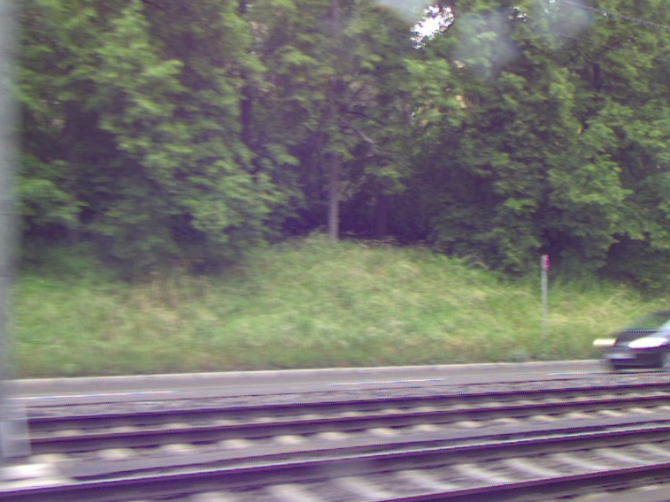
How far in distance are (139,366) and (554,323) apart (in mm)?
14318

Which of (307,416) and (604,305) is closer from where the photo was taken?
(307,416)

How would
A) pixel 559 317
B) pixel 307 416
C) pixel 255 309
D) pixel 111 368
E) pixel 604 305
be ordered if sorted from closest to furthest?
pixel 307 416 < pixel 111 368 < pixel 255 309 < pixel 559 317 < pixel 604 305

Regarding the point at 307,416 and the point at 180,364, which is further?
the point at 180,364

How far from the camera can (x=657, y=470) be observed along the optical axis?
7583 millimetres

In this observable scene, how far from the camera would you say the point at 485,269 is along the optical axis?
30903mm

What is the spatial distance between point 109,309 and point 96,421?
1129 cm

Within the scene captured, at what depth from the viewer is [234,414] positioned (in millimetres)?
10892

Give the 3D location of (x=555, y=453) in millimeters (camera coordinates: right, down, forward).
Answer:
(2169, 1939, 8739)

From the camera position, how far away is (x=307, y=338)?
21.8 metres

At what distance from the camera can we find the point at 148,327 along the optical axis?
2051 centimetres

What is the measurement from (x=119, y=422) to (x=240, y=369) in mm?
9843

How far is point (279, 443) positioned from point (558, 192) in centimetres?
2360

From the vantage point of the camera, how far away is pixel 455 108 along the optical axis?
94.4 ft

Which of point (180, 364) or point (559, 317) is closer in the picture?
point (180, 364)

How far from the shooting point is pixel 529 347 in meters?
25.7

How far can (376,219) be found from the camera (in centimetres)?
3892

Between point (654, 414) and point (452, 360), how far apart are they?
12.2m

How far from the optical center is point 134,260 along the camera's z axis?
2236 cm

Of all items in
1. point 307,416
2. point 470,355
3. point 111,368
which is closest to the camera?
point 307,416

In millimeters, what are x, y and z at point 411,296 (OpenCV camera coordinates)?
(2227, 1334, 26267)

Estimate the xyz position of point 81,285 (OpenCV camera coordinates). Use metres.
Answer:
(-6.33, 0.84, 21.31)

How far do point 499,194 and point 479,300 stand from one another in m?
4.68
